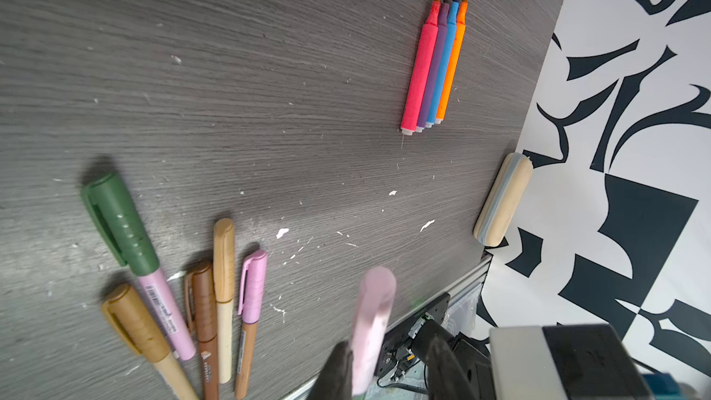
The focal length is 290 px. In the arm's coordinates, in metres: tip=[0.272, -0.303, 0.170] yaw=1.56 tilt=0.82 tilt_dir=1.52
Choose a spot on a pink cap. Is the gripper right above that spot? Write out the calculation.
Pink cap: pixel (251, 290)
Spot straight below the gripper: (367, 344)
Offset right in the image ≈ 0.007 m (measured in the arm's xy plane; from this camera angle, the point appears left of the landing spot)
Offset up in the image ≈ -0.078 m (measured in the arm's xy plane; from this camera angle, the point appears above the landing spot)
Image right, in the arm's axes = (cos(yaw), sin(yaw)) = (cos(1.56), sin(1.56)) = (0.011, 1.000)
Image up, in the arm's axes = (-sin(yaw), cos(yaw)) = (-1.000, 0.011)
Move = offset right × image right + offset up × image up = 0.007 × (0.011, 1.000) + (-0.078) × (-1.000, 0.011) = (0.078, 0.006) m
New position = tip + move = (0.272, -0.303) + (0.078, 0.006) = (0.350, -0.297) m
Distance to move = √(0.078² + 0.006²) = 0.078 m
Lined up (within 0.02 m)? 0.078 ≥ 0.02, so no
